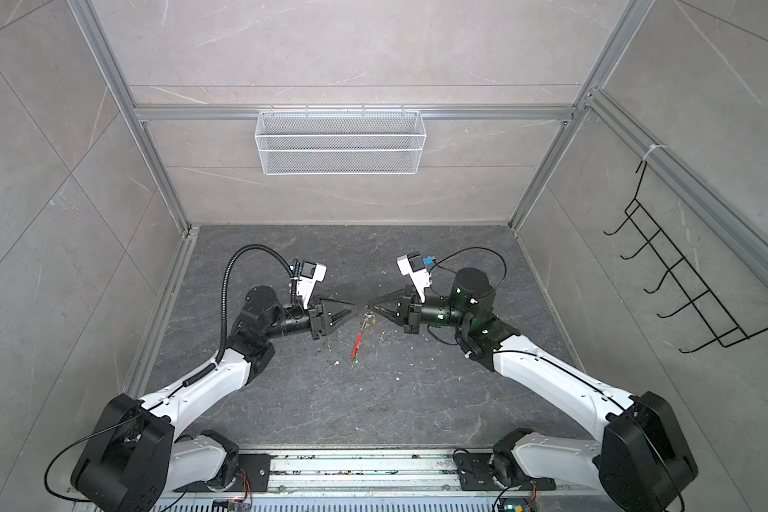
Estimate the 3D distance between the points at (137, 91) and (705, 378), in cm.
139.1
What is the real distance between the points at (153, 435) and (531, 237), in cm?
122.8
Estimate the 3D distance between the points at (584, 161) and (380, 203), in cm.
58.4
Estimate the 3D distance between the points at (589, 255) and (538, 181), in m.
0.288
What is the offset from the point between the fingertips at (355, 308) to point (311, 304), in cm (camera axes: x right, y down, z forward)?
-8.7, -1.4, -4.6
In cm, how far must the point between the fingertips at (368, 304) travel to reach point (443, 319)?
14.8
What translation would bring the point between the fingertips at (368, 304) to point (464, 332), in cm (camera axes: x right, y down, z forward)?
16.6, 3.9, -7.8
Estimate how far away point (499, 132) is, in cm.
99.7
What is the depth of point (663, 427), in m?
0.418
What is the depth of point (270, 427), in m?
0.812
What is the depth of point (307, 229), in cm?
122.2
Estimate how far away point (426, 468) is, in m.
0.764
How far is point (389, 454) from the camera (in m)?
0.785
